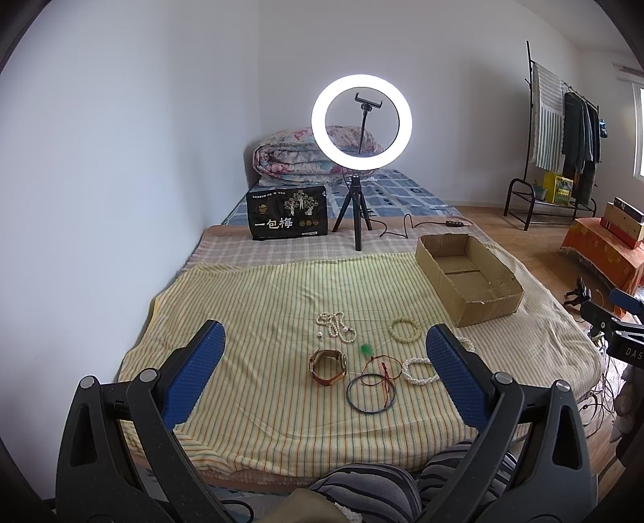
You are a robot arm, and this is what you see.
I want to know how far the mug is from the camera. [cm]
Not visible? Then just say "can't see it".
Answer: can't see it
What's the camera's distance to point (405, 305) (cm)?
Answer: 46.4
